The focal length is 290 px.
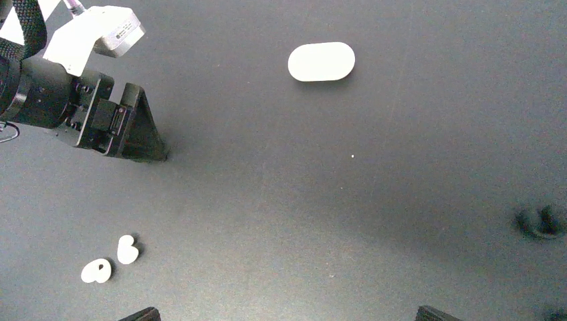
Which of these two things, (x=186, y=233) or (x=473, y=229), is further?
(x=186, y=233)

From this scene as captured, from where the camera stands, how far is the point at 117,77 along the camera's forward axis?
1.337 feet

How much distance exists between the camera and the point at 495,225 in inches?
8.21

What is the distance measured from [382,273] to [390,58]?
20.2 cm

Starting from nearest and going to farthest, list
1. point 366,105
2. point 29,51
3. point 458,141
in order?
point 29,51 < point 458,141 < point 366,105

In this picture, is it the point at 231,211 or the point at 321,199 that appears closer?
the point at 321,199

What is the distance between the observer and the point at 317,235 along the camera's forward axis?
24.4 cm

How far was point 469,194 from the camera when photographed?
221mm

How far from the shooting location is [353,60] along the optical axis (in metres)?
0.28

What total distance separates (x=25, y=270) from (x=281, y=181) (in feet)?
1.03

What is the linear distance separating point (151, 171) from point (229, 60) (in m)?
0.16

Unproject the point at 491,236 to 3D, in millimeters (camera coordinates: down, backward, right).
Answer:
(54, -207, 152)

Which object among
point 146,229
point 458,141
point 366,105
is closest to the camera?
point 458,141

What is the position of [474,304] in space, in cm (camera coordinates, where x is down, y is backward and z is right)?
(9.8, -19.5, 13.2)

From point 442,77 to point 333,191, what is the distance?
0.474 ft

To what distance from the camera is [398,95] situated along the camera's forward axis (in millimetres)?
269

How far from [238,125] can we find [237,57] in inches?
3.73

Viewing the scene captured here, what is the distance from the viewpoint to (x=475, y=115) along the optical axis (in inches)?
9.50

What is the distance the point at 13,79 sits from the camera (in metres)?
0.20

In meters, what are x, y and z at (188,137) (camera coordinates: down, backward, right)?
(-0.027, -0.327, -0.104)

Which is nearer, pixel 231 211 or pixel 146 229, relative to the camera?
pixel 231 211

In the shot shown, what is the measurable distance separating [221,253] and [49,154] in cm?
30.6

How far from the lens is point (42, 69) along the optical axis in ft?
0.71
